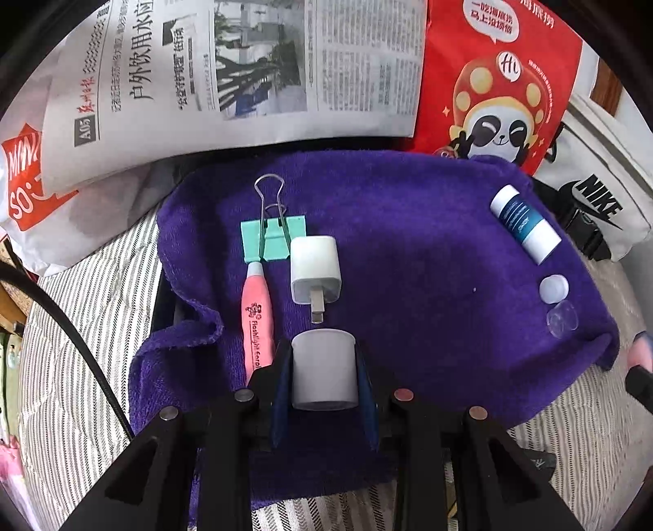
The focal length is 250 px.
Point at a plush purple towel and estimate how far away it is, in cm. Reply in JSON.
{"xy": [408, 253], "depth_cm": 16.7}
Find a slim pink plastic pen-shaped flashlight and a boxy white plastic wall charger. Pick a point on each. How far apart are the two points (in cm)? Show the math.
Slim pink plastic pen-shaped flashlight: at (257, 326), depth ≈ 12.4 cm
Boxy white plastic wall charger: at (315, 269), depth ≈ 12.7 cm
Gap across the image ≈ 4.2 cm
Depth gap = 12.7 - 12.4 = 0.3 cm
Total distance = √(gap across the image² + depth gap²) = √(4.2² + 0.3²) = 4.2 cm
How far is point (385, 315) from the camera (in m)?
0.142
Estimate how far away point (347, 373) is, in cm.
9.9
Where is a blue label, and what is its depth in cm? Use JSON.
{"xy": [524, 224], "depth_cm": 16.3}
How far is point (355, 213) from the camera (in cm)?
18.6
